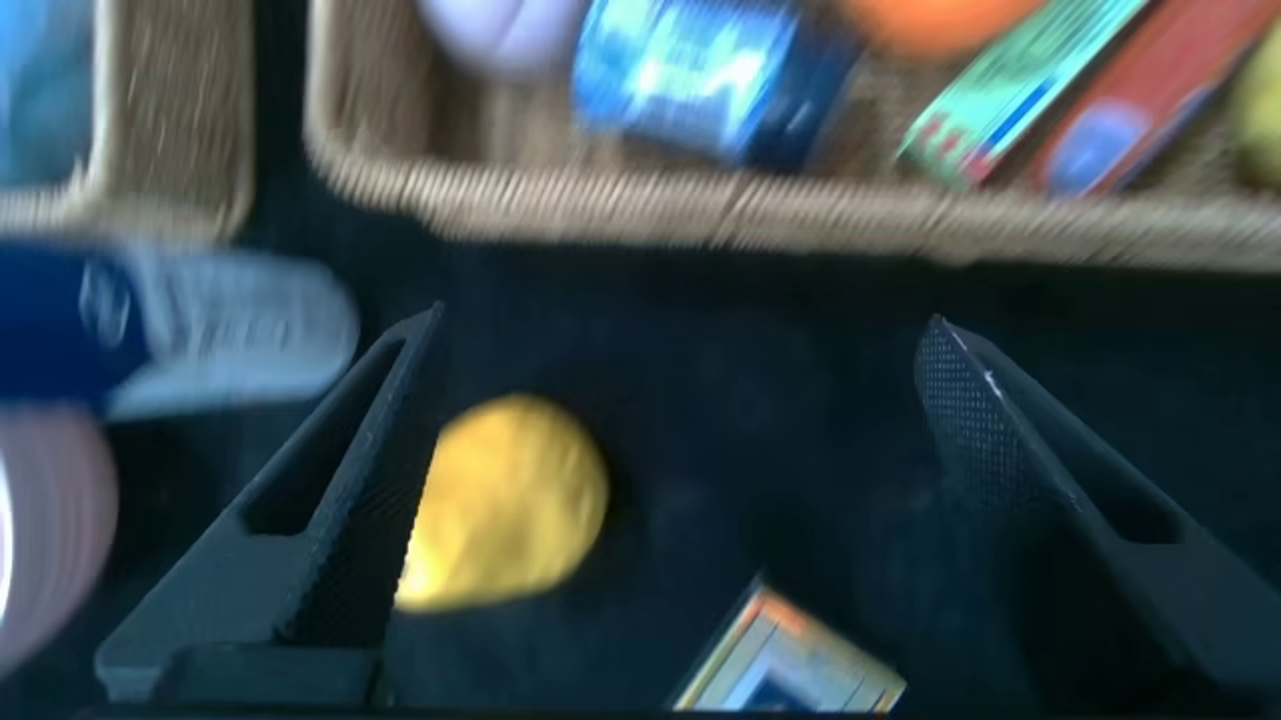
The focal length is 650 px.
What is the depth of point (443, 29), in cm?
20.7
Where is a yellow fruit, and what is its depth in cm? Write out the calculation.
Pixel: (513, 503)
Opposite edges: (488, 602), (540, 400)
Size in the image = sqrt((540 - 488)^2 + (602 - 400)^2) = 209 px
Physical size: about 6.9 cm
Depth = focal length * physical size / size in the image = 650 * 6.9 / 209 = 21.5 cm
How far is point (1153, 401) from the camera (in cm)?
22.2
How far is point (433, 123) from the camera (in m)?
0.25
